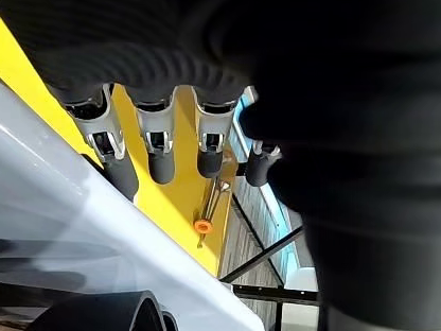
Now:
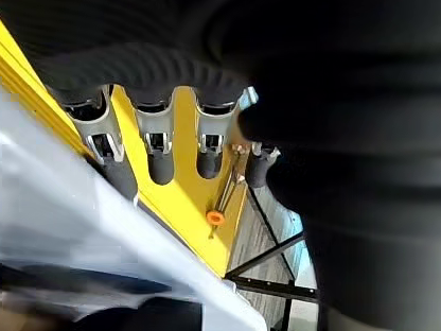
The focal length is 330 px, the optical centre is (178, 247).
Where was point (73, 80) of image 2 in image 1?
on the gripper
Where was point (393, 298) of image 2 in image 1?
on the gripper
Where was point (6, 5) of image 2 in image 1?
on the gripper
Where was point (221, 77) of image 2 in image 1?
on the gripper
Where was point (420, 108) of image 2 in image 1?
on the gripper
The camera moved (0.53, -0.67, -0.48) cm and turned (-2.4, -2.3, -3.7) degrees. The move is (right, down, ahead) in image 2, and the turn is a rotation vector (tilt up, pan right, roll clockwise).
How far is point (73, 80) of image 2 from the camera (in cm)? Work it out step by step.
Same point in image 1: it moves with the camera, so can't triangulate
Estimated depth: about 9.2 cm
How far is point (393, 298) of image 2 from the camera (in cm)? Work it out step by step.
Same point in image 1: it moves with the camera, so can't triangulate
Estimated depth: about 5.9 cm
